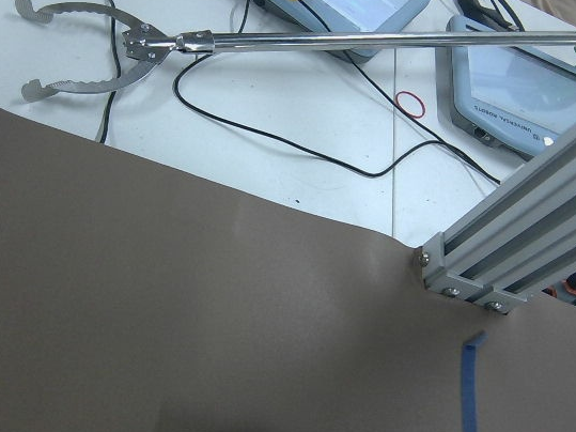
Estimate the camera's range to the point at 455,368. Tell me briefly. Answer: 30.5cm, roughly.
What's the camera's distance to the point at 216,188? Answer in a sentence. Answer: Its depth is about 31.3cm.
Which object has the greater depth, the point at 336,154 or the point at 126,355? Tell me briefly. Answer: The point at 336,154, by depth.
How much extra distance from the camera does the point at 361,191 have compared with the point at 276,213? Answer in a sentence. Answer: The point at 361,191 is 19.1cm farther back.
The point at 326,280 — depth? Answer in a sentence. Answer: It's roughly 30.5cm from the lens.
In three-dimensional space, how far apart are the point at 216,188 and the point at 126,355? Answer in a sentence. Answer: I'd say 11.6cm.
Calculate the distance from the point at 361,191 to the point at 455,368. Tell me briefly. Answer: Estimated: 23.7cm.
